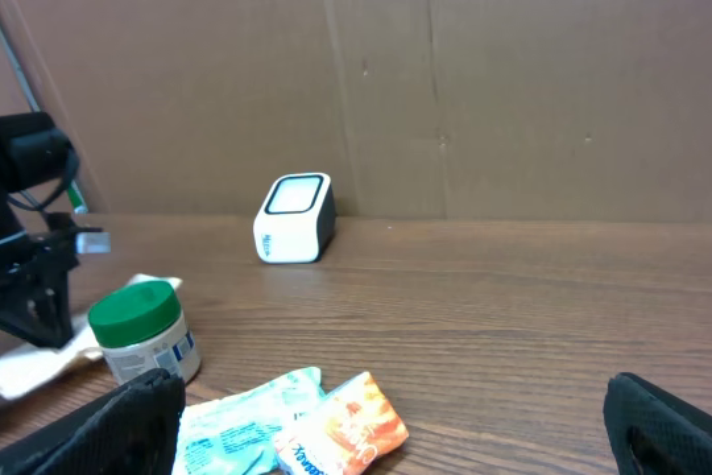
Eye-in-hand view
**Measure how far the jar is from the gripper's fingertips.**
324 mm

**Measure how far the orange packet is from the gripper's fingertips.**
203 mm

